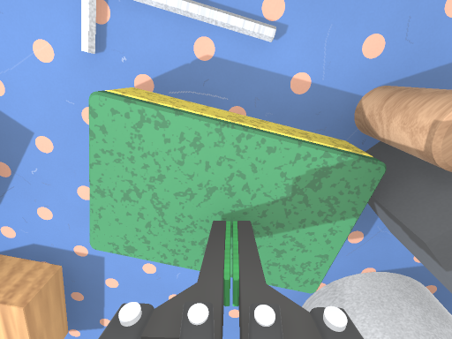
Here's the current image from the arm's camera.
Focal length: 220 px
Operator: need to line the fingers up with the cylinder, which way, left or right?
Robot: I'm going with right.
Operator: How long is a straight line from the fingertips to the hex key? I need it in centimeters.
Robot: 8.7 centimeters, roughly.
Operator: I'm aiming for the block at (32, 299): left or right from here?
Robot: Pretty sure it's left.
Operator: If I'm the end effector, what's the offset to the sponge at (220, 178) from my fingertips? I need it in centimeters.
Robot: The fingertips need to go 0.4 centimeters left, 2.2 centimeters up and 0.2 centimeters forward.
